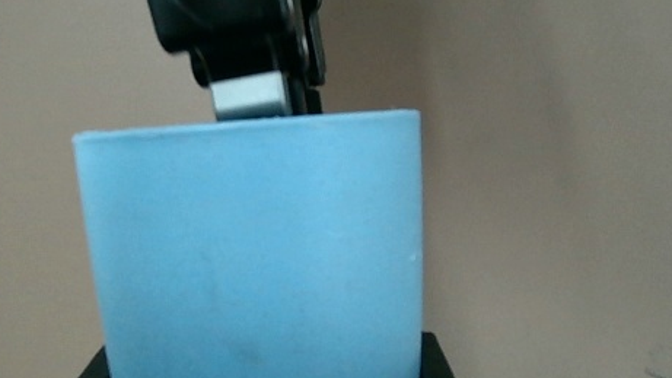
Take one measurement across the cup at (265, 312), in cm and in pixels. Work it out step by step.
Actual span: about 6.8 cm
Edge pixels: (102, 321), (419, 305)
Apparent span = sqrt((419 - 102)^2 + (321 - 305)^2) = 317 px
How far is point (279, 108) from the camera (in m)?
0.169
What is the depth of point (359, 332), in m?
0.112
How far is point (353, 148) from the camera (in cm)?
10.5
